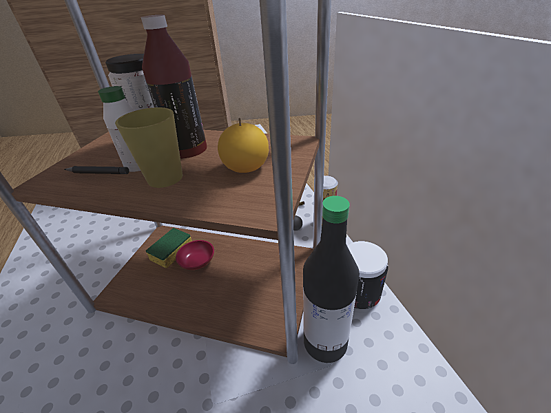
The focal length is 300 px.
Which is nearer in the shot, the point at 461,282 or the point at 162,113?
the point at 162,113

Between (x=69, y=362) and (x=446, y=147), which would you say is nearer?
(x=69, y=362)

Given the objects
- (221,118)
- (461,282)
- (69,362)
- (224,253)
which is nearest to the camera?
(69,362)

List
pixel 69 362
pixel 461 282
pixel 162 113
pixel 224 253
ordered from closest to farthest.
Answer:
pixel 162 113, pixel 69 362, pixel 224 253, pixel 461 282

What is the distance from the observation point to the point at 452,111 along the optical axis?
778 mm

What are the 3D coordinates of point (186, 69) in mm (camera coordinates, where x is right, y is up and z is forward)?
(-125, 193, 423)

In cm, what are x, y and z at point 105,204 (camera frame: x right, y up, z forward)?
(-22.3, 0.3, 39.5)

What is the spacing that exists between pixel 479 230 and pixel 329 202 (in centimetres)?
64.9

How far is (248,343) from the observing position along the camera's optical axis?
20.29 inches

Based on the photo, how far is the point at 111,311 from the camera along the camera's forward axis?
1.930ft

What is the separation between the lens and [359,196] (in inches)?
53.24

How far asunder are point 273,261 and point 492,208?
552 mm

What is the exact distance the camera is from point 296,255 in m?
0.670

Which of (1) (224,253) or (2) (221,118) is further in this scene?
(2) (221,118)

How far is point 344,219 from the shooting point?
34.0 centimetres

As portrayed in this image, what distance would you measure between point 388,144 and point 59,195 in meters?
0.971

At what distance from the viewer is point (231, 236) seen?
0.733m

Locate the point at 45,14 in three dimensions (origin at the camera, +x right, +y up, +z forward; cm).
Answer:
(-48.8, 40.9, 64.0)

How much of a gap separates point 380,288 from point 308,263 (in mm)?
210

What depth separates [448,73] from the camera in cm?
76.0

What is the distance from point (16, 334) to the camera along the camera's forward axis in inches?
22.52

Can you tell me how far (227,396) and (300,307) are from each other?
0.621 ft

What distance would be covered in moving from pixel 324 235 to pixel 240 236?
16.40 inches
